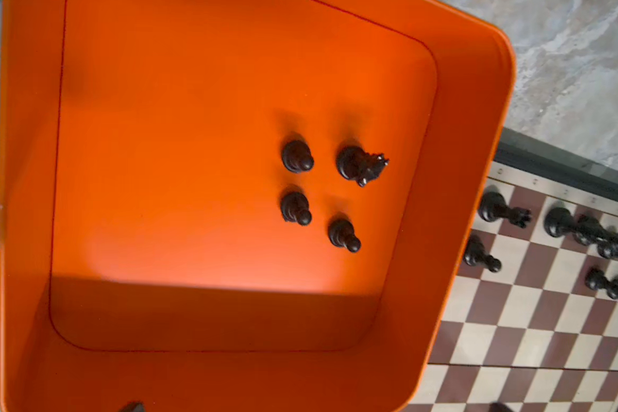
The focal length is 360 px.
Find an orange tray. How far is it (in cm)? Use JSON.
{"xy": [196, 40], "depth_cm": 16.3}
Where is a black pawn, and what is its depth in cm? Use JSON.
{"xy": [341, 230], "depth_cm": 20.5}
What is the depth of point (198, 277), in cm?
19.3
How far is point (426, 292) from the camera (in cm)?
19.3
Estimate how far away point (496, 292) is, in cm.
25.1
